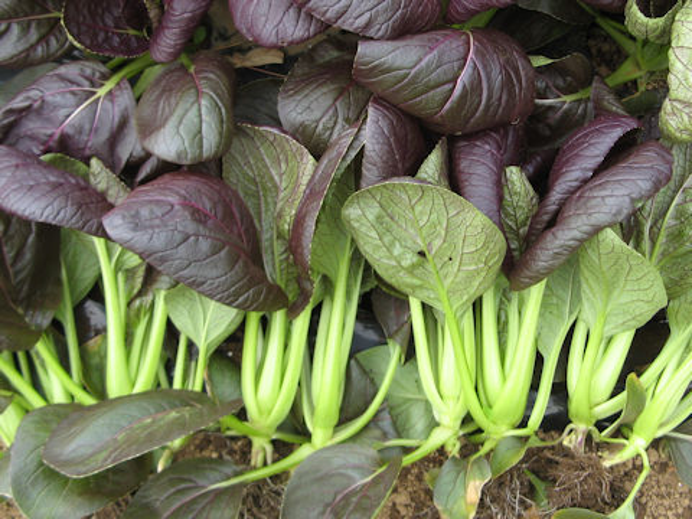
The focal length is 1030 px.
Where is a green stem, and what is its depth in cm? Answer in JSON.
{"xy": [332, 362], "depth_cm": 66.6}
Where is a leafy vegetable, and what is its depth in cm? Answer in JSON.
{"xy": [450, 78], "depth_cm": 60.0}
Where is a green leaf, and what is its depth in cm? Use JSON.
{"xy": [127, 428], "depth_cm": 60.5}
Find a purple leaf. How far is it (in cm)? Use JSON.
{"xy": [316, 202], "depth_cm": 58.9}
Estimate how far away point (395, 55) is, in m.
0.593
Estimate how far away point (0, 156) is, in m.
0.610
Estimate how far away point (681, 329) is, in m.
0.662
